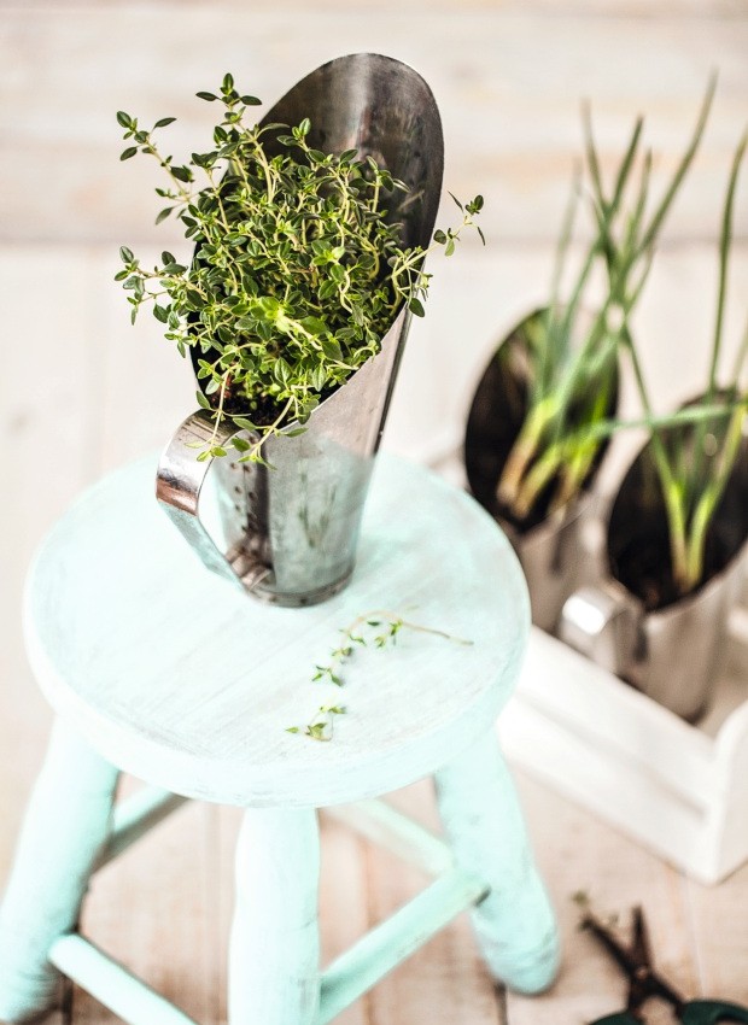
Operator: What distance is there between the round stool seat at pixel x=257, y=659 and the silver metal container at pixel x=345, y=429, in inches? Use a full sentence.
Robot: The vector from the round stool seat at pixel x=257, y=659 to the silver metal container at pixel x=345, y=429 has a length of 5.0 inches.
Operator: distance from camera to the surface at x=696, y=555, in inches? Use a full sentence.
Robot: The surface at x=696, y=555 is at a depth of 51.0 inches.
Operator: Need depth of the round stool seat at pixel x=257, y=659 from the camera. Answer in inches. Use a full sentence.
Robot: The distance from the camera to the round stool seat at pixel x=257, y=659 is 40.1 inches.
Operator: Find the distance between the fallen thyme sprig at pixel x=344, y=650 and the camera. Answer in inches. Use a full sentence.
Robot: In camera coordinates, the fallen thyme sprig at pixel x=344, y=650 has a depth of 40.1 inches.
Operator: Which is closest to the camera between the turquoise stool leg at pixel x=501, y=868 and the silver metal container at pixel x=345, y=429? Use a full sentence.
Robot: In the depth comparison of the turquoise stool leg at pixel x=501, y=868 and the silver metal container at pixel x=345, y=429, the closer one is the silver metal container.
